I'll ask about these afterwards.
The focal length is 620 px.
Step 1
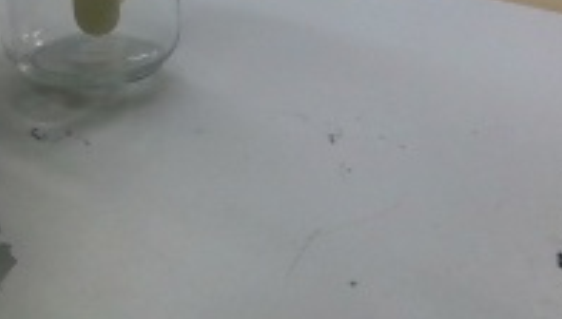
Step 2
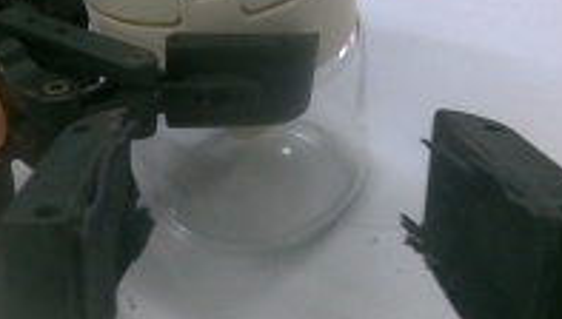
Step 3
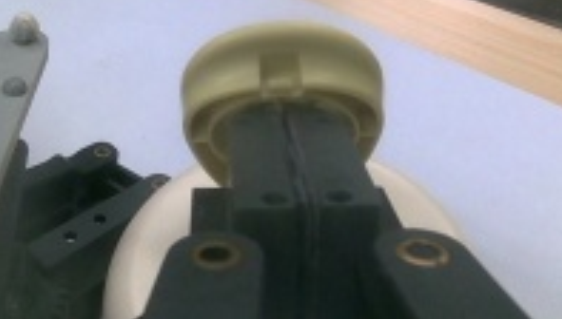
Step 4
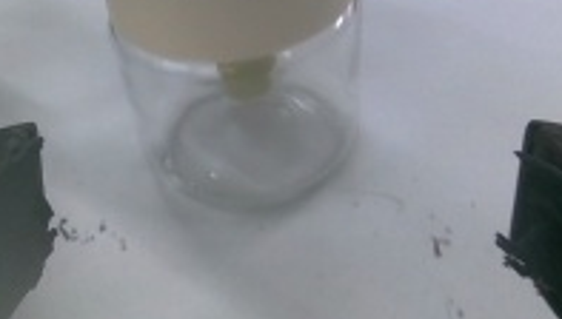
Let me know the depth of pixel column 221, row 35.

168 millimetres

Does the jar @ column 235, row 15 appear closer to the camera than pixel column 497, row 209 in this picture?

Yes

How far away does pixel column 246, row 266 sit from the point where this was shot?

211 millimetres

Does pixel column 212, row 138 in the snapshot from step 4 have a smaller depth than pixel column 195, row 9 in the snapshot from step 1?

Yes

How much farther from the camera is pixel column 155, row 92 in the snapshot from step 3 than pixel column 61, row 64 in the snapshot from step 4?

48 millimetres

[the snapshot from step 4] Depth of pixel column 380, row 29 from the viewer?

301 millimetres

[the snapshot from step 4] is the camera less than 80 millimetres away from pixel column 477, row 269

No

